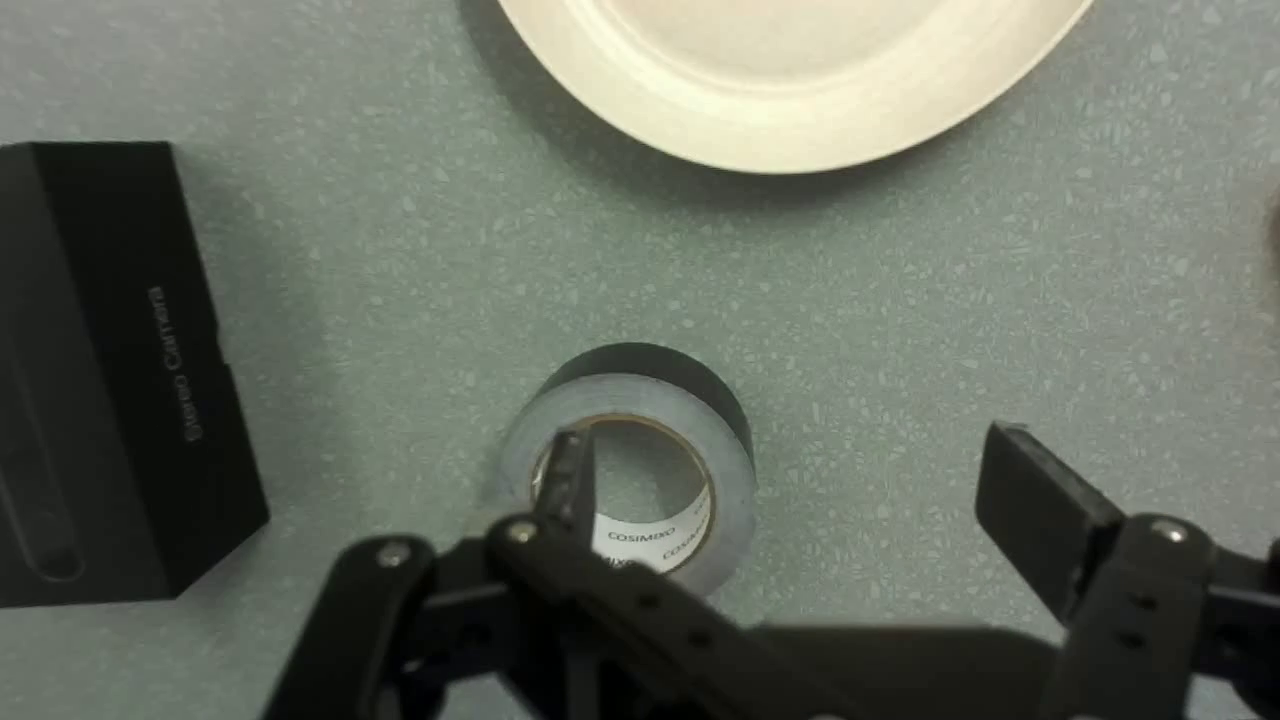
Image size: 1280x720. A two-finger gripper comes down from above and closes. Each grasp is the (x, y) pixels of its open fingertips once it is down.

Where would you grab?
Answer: [[679, 471], [777, 502]]

